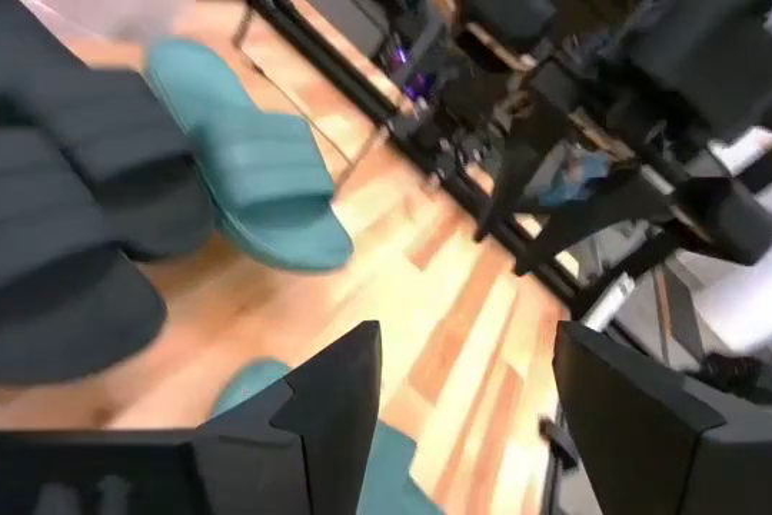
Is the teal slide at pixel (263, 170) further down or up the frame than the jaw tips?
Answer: up
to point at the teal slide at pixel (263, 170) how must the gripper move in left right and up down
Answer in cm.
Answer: left by 14; up by 0
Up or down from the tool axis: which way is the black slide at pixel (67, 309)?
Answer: down
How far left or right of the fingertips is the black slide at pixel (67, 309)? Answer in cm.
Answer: left by 19
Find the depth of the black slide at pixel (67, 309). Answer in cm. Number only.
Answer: 23
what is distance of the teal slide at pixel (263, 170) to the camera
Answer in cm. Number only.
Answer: 35
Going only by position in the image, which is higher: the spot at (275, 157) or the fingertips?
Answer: the spot at (275, 157)
